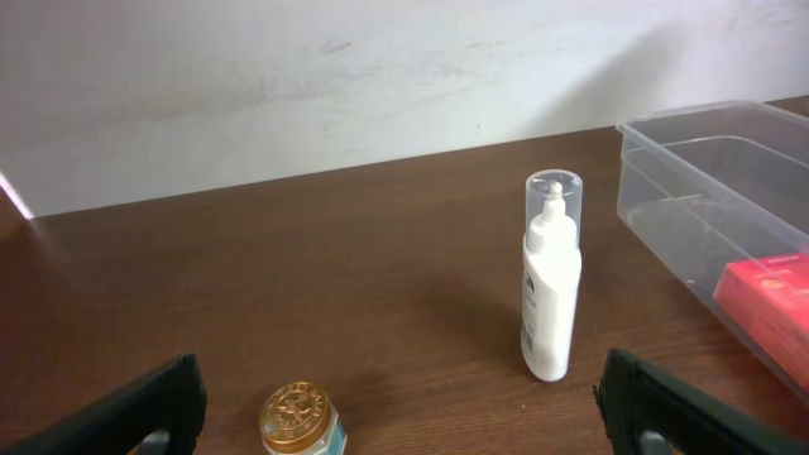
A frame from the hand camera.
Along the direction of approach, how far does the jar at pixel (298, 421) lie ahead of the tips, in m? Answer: 0.080 meters
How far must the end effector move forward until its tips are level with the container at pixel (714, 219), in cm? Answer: 18.8 centimeters
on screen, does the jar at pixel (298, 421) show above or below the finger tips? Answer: below
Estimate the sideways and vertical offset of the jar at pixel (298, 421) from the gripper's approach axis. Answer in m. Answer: left: 0.056 meters and down: 0.117 meters
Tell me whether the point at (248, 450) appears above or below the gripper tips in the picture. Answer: below
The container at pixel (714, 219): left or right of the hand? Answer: right
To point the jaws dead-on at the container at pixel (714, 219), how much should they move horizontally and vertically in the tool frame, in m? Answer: right: 0.217 meters and down: 0.047 meters
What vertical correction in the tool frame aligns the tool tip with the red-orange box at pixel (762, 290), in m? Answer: down: 0.074 meters
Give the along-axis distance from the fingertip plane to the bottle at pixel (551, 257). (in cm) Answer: 12.5 centimeters
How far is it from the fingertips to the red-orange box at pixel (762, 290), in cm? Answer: 27.6 centimeters
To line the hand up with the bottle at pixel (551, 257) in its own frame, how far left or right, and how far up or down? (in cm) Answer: right: 8.1 centimeters and down: 4.1 centimeters
